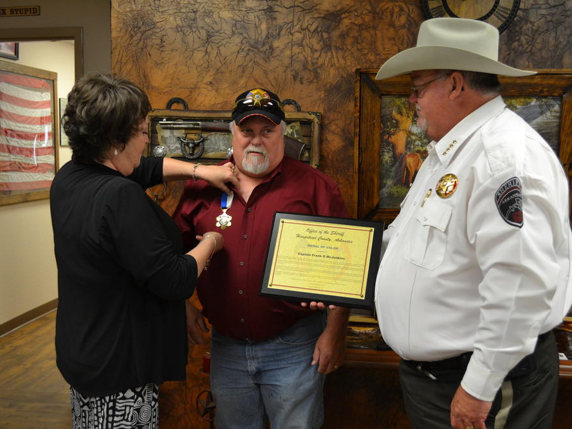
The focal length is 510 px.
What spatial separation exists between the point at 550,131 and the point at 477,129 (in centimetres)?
124

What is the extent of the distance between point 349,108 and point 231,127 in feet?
2.53

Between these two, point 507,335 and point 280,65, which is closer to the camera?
point 507,335

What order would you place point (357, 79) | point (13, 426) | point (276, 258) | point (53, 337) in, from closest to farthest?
point (276, 258) < point (357, 79) < point (13, 426) < point (53, 337)

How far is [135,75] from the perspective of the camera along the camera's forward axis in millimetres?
2695

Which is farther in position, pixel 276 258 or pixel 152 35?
pixel 152 35

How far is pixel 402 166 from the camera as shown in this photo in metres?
2.63

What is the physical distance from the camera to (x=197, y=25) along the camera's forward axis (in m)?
2.64

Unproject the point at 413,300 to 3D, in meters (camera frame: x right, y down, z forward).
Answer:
(0.38, 0.26, 1.52)

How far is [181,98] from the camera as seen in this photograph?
2669 millimetres

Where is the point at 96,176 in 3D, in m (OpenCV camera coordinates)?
(-0.59, -0.12, 1.57)

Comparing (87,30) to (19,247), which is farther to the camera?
(19,247)

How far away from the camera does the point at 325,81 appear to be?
2.61 m

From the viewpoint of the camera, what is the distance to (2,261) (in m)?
4.75

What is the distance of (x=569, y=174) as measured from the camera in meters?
2.49

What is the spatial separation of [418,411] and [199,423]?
5.44ft

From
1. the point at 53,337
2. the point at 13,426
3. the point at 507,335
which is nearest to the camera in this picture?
the point at 507,335

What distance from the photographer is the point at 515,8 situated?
2.44 m

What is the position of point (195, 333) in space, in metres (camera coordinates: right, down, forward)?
(-0.40, 0.53, 2.26)

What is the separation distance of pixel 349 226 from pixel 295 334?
504mm

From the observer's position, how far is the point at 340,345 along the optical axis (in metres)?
2.03

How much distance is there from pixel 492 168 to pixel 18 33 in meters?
2.71

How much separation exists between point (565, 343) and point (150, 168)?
2.06m
